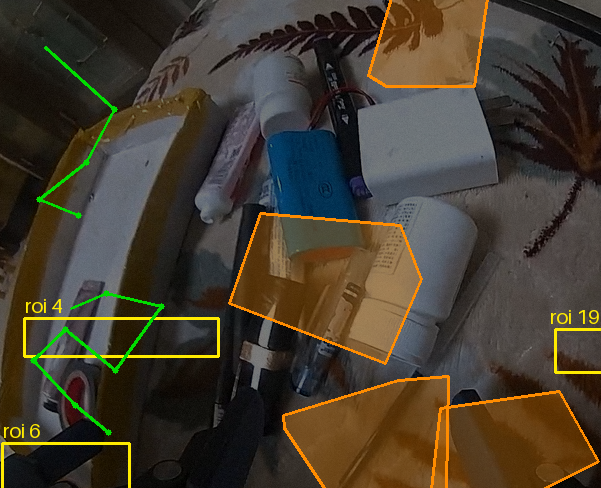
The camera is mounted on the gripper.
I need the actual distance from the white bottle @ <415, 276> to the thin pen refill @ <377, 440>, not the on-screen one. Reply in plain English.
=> That's roughly 2.6 inches.
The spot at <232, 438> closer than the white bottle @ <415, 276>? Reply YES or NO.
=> YES.
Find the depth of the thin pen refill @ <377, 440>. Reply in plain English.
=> 5.2 inches or so.
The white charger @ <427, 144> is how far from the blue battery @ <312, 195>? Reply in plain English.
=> They're about 2.2 inches apart.
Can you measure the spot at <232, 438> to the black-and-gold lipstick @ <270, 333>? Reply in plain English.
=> Around 2.8 inches, point to point.
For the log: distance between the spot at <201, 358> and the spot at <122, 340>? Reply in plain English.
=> Around 1.9 inches.
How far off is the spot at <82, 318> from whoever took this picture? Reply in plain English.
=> Around 10.9 inches.
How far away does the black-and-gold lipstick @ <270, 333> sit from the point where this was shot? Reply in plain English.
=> It's about 6.2 inches away.
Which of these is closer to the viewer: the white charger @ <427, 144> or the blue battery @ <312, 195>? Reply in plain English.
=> That's the white charger.
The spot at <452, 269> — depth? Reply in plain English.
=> Close to 4.9 inches.
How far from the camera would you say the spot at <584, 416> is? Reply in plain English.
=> Roughly 3.7 inches from the viewpoint.
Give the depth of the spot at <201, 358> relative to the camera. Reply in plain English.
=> I'd estimate 8.0 inches.
